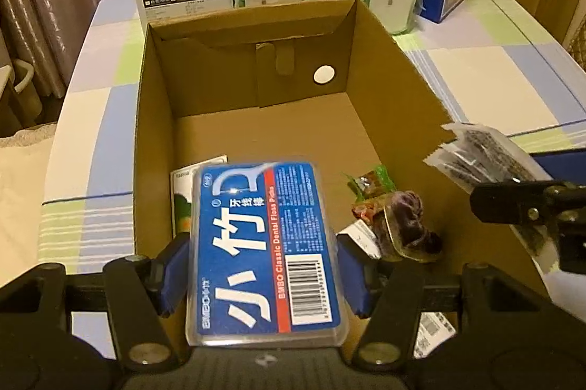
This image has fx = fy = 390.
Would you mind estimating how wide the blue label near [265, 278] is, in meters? Maybe 0.046m.
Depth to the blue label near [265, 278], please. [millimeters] The depth is 127mm.
